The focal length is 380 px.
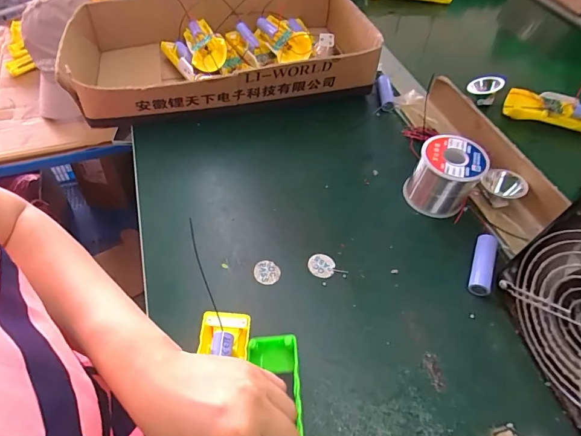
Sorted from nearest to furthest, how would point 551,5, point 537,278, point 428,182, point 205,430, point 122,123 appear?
point 205,430
point 537,278
point 428,182
point 122,123
point 551,5

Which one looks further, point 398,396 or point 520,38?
point 520,38

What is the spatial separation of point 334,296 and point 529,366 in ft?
0.562

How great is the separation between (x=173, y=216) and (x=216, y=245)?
70 millimetres

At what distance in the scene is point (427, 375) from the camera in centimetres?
34.9

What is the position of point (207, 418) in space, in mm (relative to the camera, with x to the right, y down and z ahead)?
(-49, 115, 219)

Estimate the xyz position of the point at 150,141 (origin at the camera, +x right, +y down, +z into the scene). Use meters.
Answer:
(-0.194, -0.104, 0.502)

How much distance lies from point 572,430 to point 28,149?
0.898 meters

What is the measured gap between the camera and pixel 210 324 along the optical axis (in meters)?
0.344

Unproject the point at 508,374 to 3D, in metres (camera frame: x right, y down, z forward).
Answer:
(0.182, 0.132, 0.358)

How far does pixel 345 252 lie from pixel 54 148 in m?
0.653

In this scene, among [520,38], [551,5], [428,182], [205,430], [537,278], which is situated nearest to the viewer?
[205,430]

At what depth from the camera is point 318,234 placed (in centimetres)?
42.7

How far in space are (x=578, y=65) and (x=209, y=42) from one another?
30.60 inches

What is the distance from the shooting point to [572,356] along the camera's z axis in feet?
1.062

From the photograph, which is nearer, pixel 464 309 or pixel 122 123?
pixel 464 309

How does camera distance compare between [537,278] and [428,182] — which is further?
[428,182]

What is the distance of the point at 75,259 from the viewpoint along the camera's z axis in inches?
11.84

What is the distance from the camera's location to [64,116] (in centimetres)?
77.8

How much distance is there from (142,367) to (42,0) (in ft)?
2.665

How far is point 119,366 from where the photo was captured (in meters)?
0.238

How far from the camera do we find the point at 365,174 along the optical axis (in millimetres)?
489

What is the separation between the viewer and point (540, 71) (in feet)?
3.284
